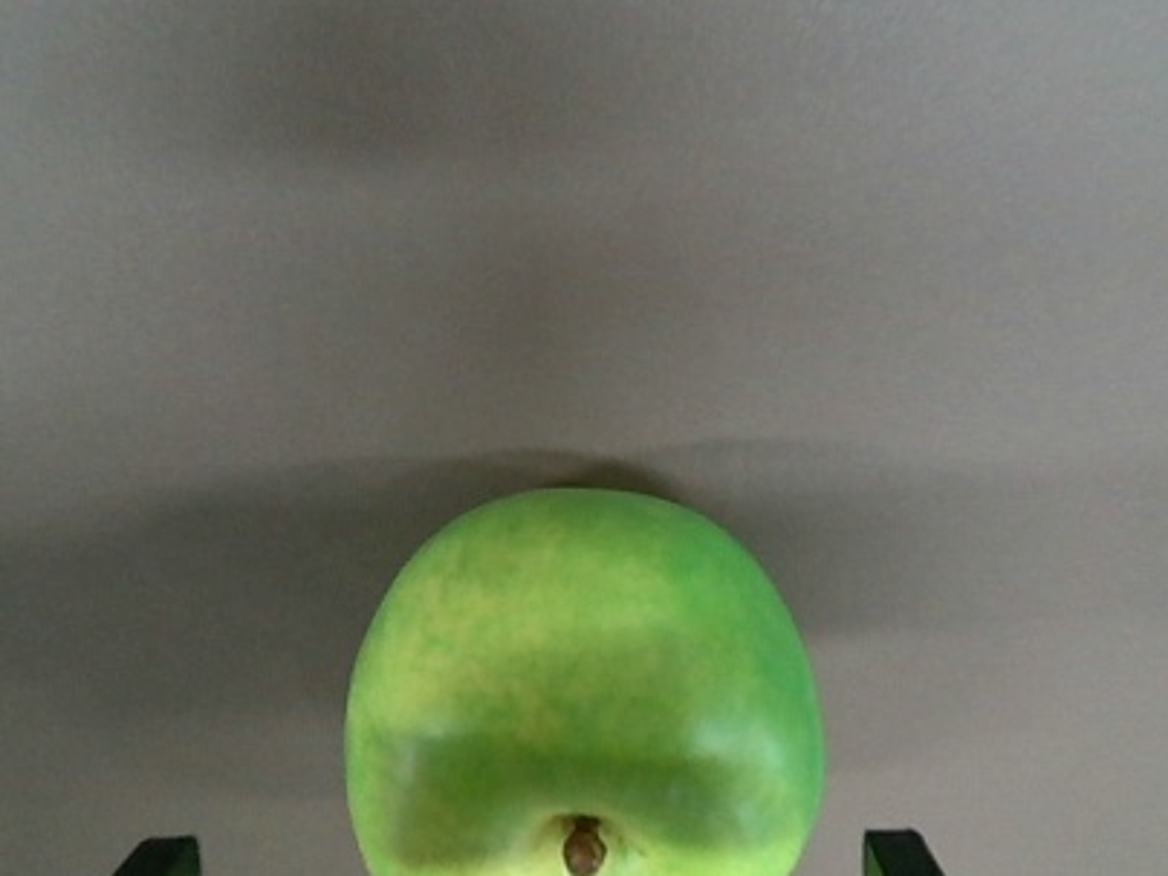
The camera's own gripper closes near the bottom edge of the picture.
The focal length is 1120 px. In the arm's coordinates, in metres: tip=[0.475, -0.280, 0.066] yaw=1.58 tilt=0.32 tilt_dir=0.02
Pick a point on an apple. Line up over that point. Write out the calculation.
Apple: pixel (585, 744)
Spot straight below the gripper: (536, 815)
Offset right in the picture ≈ 0.007 m
Offset up in the picture ≈ 0.012 m
Picture right, in the arm's axes = (cos(yaw), sin(yaw)) = (cos(1.58), sin(1.58)) = (-0.009, 1.000)
Picture up, in the arm's axes = (-sin(yaw), cos(yaw)) = (-1.000, -0.009)
Move = offset right × picture right + offset up × picture up = 0.007 × (-0.009, 1.000) + 0.012 × (-1.000, -0.009) = (-0.012, 0.007) m
New position = tip + move = (0.475, -0.280) + (-0.012, 0.007) = (0.463, -0.273) m
Distance to move = √((-0.012)² + 0.007²) = 0.014 m
Lined up before the move (within 0.02 m)? 0.014 < 0.02, so yes
